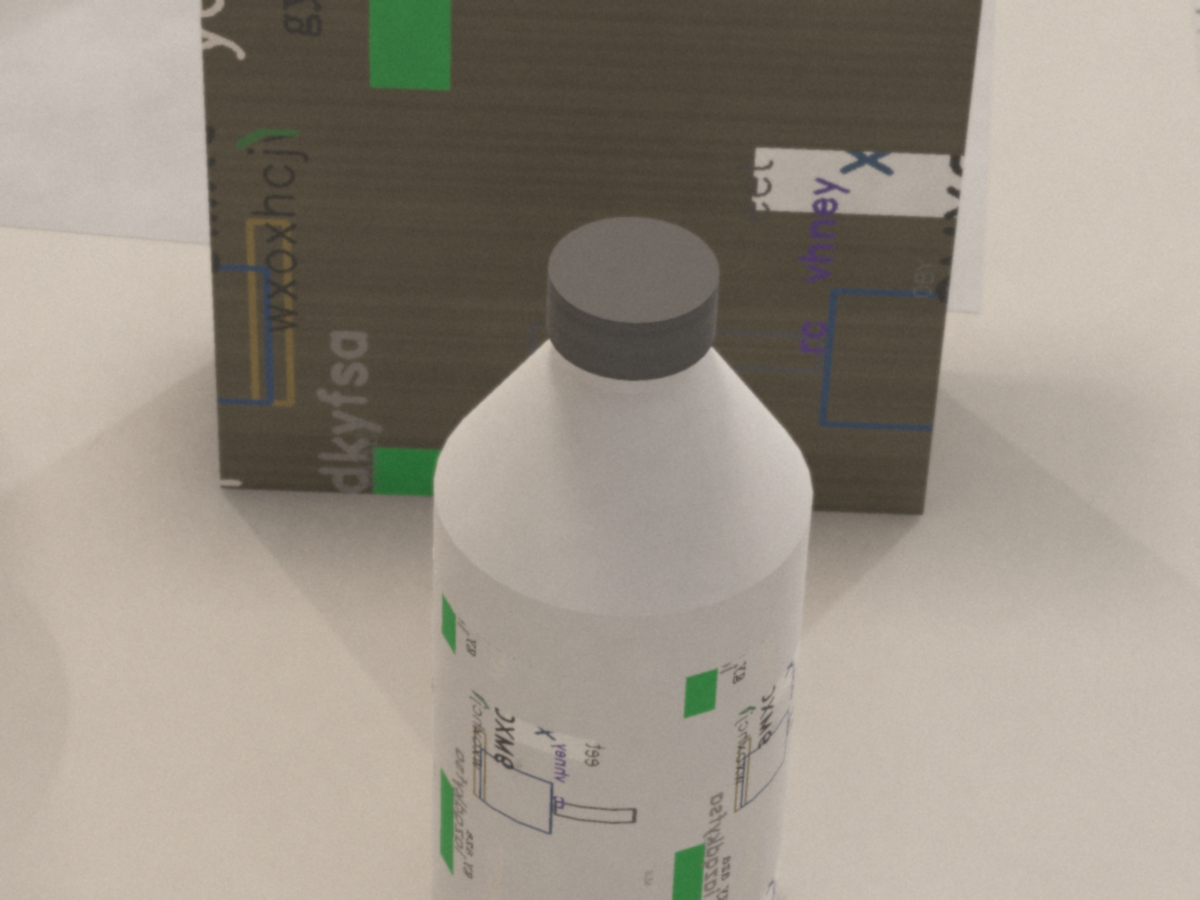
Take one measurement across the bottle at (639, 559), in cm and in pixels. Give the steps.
Physical span ≈ 6.8 cm
Edge pixels: (433, 557), (806, 561)
Apparent span = √((806 - 433)² + (561 - 557)²) = 373 px
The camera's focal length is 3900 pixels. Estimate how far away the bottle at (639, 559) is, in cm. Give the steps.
Depth = focal length × physical span / apparent span = 3900 × 6.8 / 373 = 71.1 cm
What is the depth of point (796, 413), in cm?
86.7
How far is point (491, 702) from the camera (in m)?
0.71
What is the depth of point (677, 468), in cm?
68.8
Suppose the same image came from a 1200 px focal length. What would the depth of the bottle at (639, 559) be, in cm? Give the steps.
Depth = focal length × physical span / apparent span = 1200 × 6.8 / 373 = 21.9 cm
